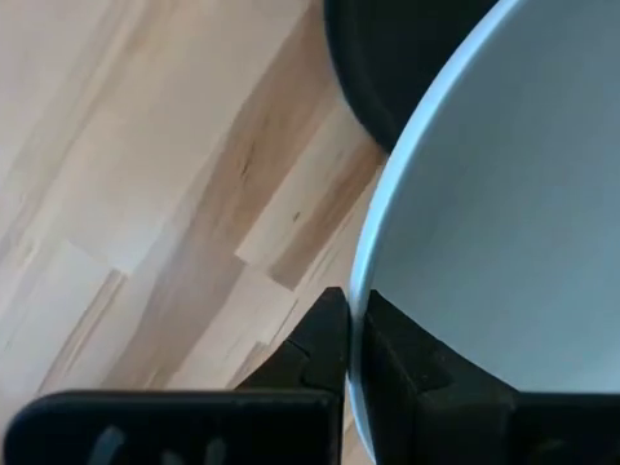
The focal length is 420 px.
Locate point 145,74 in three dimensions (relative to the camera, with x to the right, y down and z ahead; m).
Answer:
(-0.093, -0.089, 0.237)

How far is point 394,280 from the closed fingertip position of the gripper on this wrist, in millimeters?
13

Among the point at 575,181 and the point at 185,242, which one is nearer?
the point at 575,181

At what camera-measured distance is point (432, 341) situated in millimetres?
75

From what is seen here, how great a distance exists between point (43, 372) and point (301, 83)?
9.50 inches

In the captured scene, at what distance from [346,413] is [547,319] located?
0.180 m

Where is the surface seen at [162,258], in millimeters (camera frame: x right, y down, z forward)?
(-91, 16, 258)

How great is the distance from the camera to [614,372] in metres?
0.164

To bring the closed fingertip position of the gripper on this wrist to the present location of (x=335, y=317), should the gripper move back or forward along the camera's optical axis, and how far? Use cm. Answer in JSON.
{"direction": "back", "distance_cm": 2.3}

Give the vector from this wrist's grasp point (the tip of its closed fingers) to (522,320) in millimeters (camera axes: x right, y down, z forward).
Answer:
(63, 11, 36)

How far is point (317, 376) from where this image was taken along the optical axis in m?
0.062

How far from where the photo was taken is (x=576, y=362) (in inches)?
6.26

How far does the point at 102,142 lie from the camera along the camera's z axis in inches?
9.52

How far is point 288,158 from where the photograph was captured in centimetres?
25.3

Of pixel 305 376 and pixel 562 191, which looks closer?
pixel 305 376

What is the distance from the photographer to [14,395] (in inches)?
10.45

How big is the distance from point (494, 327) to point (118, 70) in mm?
230

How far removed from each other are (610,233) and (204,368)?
0.771ft

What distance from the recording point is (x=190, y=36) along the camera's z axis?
236 millimetres

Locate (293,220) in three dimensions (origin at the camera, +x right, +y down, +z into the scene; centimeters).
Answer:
(-1.0, -0.8, 26.0)

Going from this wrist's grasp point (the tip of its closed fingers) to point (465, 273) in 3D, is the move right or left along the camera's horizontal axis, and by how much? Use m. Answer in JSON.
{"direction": "right", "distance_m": 0.036}

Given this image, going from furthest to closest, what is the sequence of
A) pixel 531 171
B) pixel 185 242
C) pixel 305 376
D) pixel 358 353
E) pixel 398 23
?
pixel 185 242
pixel 398 23
pixel 531 171
pixel 358 353
pixel 305 376

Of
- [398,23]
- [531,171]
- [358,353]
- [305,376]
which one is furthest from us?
[398,23]

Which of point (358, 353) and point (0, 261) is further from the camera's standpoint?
point (0, 261)

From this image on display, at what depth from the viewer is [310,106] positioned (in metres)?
0.249

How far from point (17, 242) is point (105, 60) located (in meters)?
0.118
